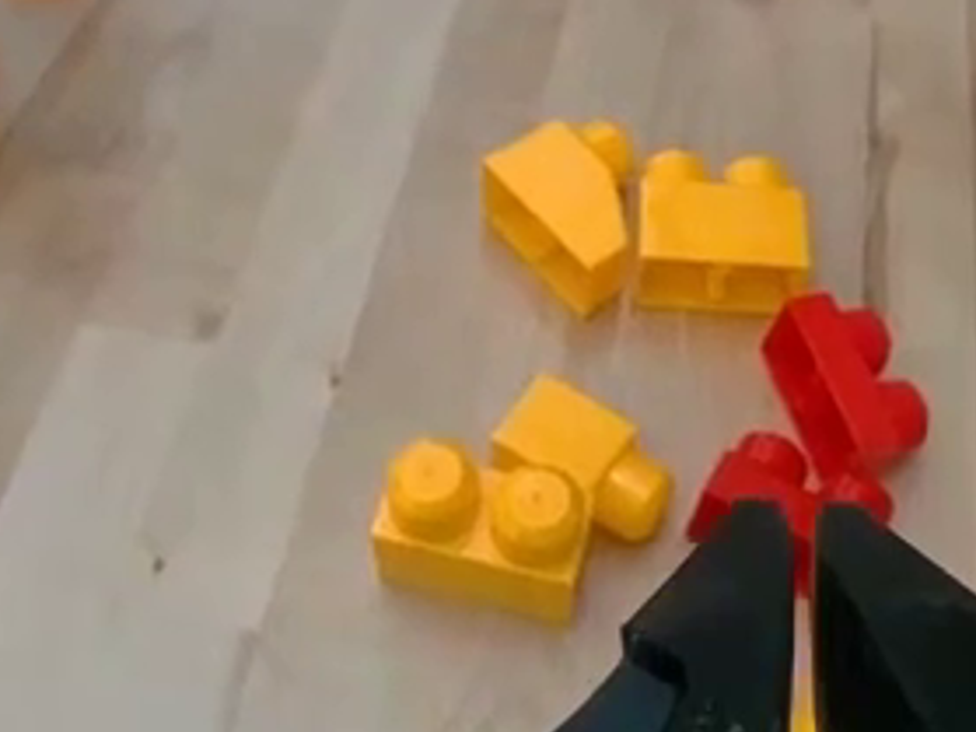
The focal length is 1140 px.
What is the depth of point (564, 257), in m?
0.42
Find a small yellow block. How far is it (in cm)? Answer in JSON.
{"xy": [564, 432], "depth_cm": 37.1}
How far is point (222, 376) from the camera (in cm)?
39.9
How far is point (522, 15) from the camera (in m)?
0.51
